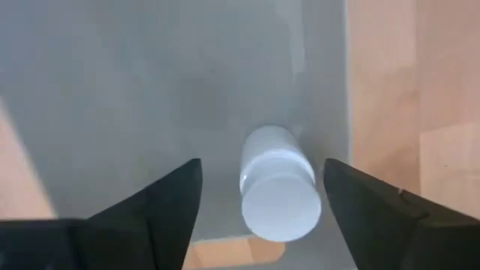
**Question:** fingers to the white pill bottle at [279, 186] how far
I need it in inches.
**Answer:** 0.4 in

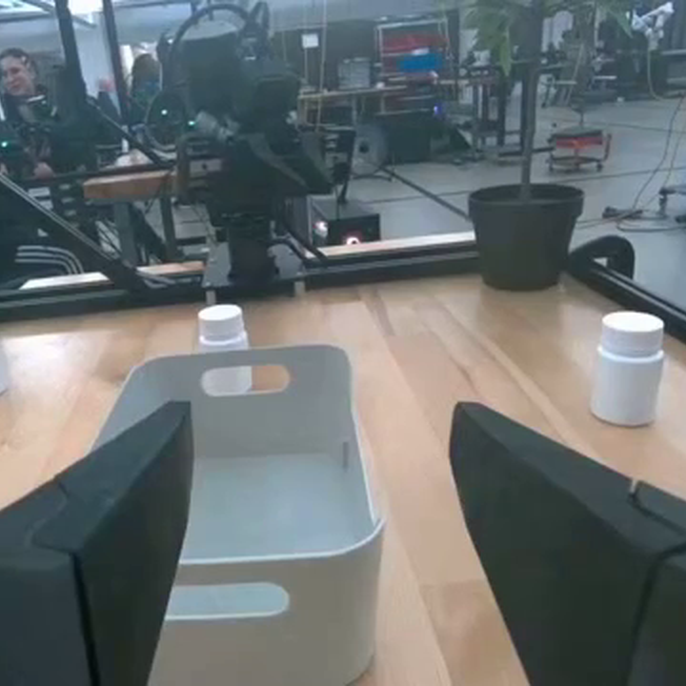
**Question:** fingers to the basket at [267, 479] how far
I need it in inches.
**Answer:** 12.3 in

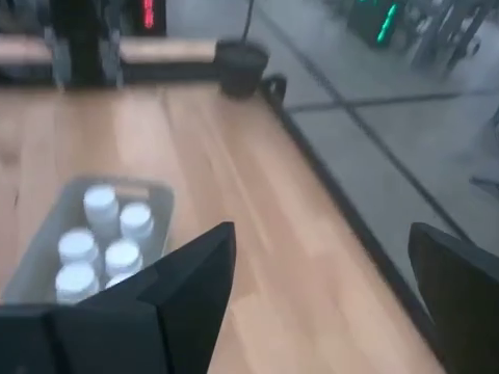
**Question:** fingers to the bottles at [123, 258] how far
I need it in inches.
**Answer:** 13.8 in

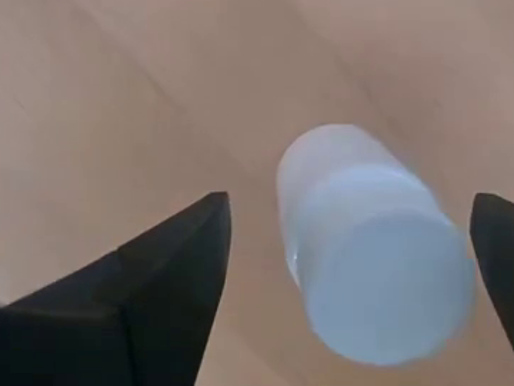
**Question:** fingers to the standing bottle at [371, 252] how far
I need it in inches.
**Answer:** 0.7 in

